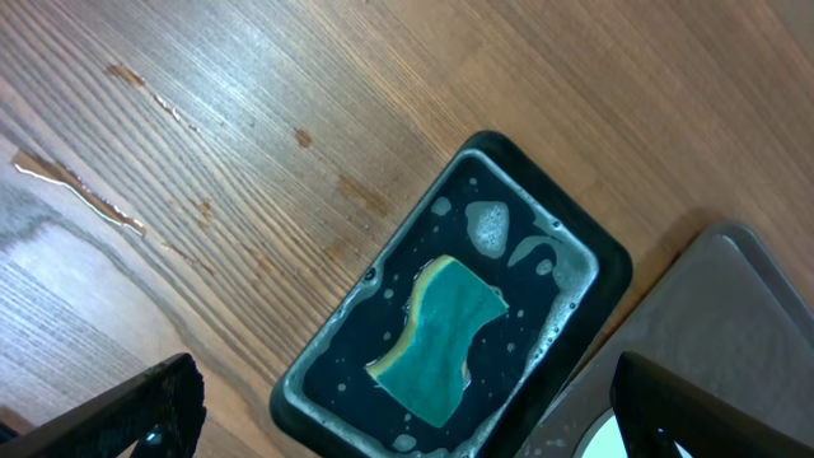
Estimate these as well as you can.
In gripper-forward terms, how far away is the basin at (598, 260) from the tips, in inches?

10.0

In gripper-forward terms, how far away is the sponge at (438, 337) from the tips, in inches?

7.5

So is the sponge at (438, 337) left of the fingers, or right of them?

right

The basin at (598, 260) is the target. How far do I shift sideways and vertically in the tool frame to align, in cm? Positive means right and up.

(+17.3, -11.7)

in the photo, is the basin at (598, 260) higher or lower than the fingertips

higher

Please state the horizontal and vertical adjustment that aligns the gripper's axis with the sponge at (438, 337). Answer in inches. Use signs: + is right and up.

(+1.0, -6.1)

